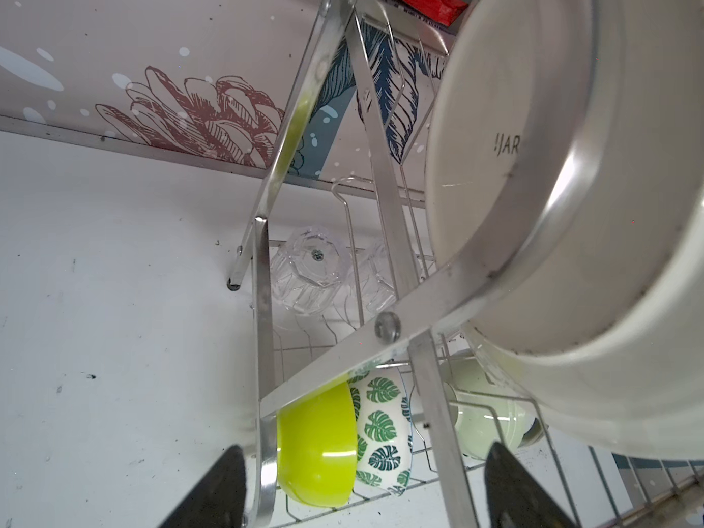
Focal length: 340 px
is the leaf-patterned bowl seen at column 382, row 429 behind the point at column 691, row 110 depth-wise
yes
